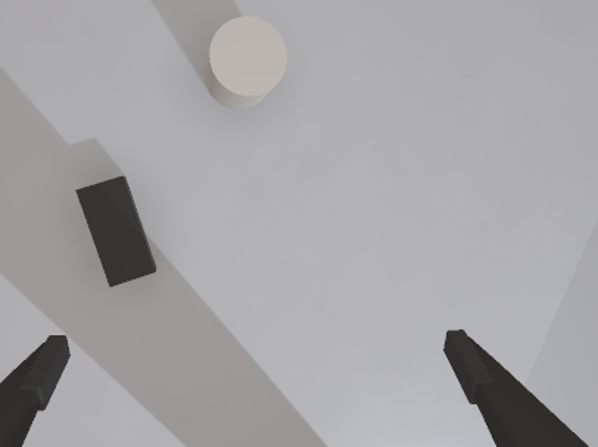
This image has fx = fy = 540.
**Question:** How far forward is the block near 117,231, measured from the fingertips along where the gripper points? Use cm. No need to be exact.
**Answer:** 26 cm ahead.

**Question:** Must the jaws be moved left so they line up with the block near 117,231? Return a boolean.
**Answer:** true

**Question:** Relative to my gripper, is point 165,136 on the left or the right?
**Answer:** Should be left.

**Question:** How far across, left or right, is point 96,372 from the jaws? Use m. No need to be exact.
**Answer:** Should be 0.13 m to the left.

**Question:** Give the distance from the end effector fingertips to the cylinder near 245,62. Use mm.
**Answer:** Looks like 283 mm.

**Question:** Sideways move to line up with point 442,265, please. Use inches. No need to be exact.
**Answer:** Should be 7 in to the right.

